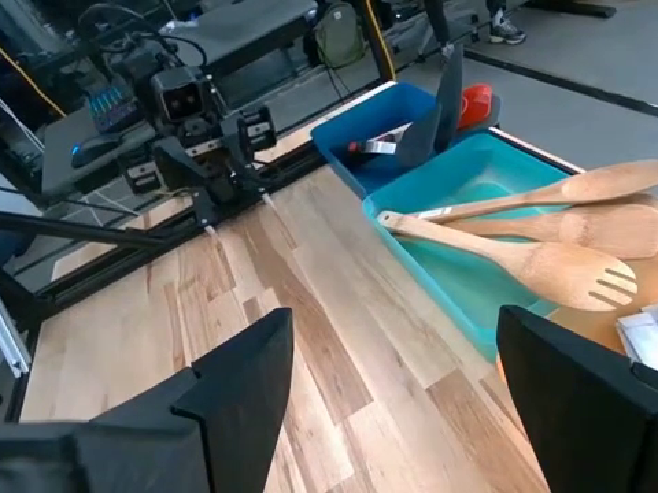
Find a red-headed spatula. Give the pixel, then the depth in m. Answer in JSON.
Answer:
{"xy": [476, 103], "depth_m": 0.552}

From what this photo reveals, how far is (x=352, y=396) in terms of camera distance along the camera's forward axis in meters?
0.425

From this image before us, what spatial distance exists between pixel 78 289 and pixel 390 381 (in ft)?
1.859

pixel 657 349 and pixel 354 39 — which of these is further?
pixel 354 39

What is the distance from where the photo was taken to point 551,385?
79mm

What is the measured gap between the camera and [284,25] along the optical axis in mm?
1097

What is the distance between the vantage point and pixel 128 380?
56.1 cm

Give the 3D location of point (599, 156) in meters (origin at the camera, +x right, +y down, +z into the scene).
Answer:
(1.071, -0.356, 1.672)

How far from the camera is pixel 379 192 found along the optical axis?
53.8 cm

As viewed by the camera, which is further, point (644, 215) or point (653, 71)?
point (653, 71)

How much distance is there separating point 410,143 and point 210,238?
1.188 ft

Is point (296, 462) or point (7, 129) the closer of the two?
point (296, 462)

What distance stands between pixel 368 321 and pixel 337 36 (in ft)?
10.790

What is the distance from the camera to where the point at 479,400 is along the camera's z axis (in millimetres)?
372

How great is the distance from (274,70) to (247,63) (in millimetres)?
2558

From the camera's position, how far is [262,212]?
73.9 centimetres

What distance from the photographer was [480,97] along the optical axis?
0.551 m

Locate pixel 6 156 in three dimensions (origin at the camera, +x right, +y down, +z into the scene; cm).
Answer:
(-220.4, -61.5, 318.5)
